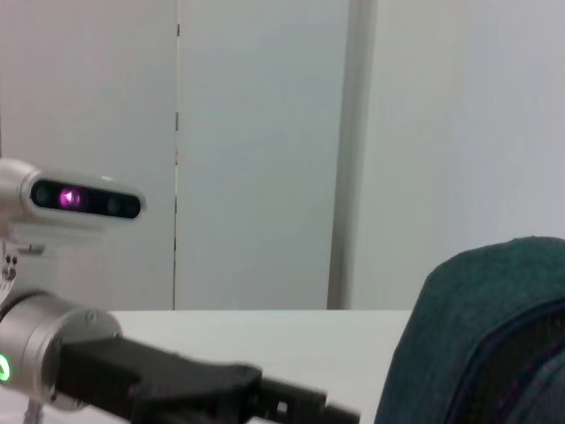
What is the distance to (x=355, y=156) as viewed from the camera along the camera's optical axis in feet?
3.50

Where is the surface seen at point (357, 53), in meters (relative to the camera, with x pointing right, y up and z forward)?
(0.127, 0.267, 1.030)

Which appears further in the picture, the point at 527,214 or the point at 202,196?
the point at 202,196

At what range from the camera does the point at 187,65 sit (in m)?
1.01

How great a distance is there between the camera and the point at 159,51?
1.01m

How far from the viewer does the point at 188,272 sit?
111.1cm

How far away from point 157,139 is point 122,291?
297 mm

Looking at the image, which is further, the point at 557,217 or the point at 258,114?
the point at 258,114

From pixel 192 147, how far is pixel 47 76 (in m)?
0.26

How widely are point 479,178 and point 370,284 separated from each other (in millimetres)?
354

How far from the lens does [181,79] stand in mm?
1019

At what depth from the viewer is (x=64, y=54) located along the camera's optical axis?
100.7 centimetres

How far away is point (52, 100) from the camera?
102.7 centimetres

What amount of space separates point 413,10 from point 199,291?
606mm

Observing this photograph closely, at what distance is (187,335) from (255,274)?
47.5 centimetres

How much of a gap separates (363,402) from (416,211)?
0.39m

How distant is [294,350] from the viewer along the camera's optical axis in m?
0.63

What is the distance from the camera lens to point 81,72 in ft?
3.33

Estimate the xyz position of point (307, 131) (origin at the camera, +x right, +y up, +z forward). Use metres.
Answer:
(0.043, 0.139, 1.047)

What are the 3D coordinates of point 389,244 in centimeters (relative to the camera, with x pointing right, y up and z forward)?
(16.9, -5.1, 95.4)
